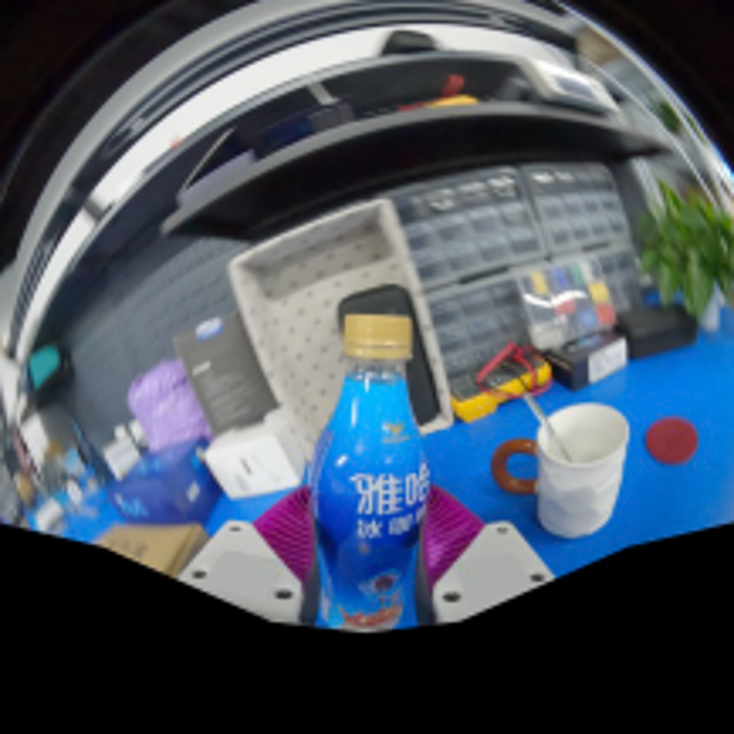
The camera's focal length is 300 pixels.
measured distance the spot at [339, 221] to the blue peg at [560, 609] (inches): no blue peg in view
line length the spot at [576, 448] to the spot at [529, 448] (inches): 2
camera range to the blue drink bottle (inches): 4
depth of the spot at [549, 339] (inches): 17
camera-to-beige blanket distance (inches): no beige blanket in view
